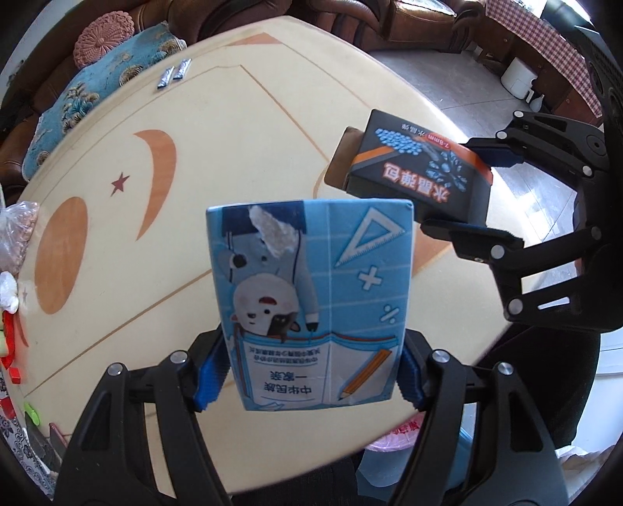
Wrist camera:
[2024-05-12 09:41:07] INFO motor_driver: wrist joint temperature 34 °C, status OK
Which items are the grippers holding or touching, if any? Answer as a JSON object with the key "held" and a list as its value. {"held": ["light blue box with a cartoon character", "black box with an orange stripe"]}
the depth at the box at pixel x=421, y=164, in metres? 0.114 m
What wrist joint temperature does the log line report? 34 °C
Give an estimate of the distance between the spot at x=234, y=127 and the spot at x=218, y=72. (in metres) 0.170 m
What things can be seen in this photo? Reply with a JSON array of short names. ["light blue box", "black box", "table", "black gripper arms", "brown leather sofas", "blue patterned cushion", "round pink cushion", "small packets", "red checked cloth", "tiled floor"]
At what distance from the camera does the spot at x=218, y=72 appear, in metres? 0.305 m
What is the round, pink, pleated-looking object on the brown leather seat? It is a round pink cushion.
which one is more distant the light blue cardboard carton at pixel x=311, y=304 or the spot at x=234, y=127 the spot at x=234, y=127
